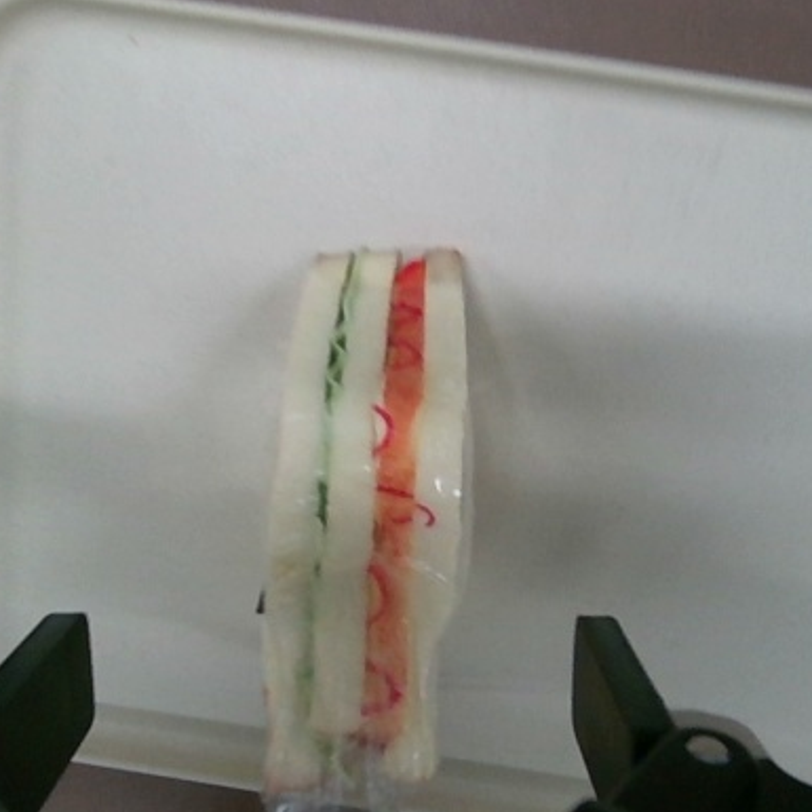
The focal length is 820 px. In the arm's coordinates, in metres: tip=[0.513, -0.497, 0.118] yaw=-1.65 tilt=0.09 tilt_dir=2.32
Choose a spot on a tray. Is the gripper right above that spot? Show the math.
Tray: at (732, 376)
Going straight down, the gripper lands at: (358, 543)
Offset right in the image ~ 0.113 m
Offset up in the image ~ 0.025 m
Image right, in the arm's axes = (cos(yaw), sin(yaw)) = (cos(-1.65), sin(-1.65)) = (-0.079, -0.997)
Image up, in the arm's axes = (-sin(yaw), cos(yaw)) = (0.997, -0.079)
Move = offset right * image right + offset up * image up = 0.113 * (-0.079, -0.997) + 0.025 * (0.997, -0.079) = (0.016, -0.115) m
Target = tip + move = (0.513, -0.497) + (0.016, -0.115) = (0.529, -0.612) m
Distance to move = sqrt(0.016**2 + (-0.115)**2) = 0.116 m
Lined up (within 0.02 m)? 0.116 >= 0.02, so no
